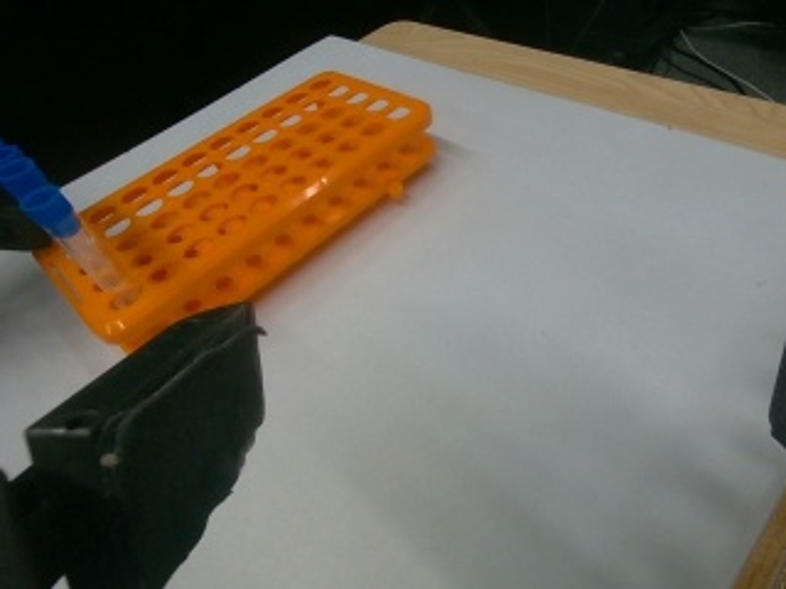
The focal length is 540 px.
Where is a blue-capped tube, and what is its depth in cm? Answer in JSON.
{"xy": [42, 204], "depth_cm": 23.0}
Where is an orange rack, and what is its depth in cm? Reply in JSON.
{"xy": [207, 227], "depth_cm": 31.0}
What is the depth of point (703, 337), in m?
0.267
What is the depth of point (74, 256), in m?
0.251
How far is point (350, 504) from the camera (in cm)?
23.9
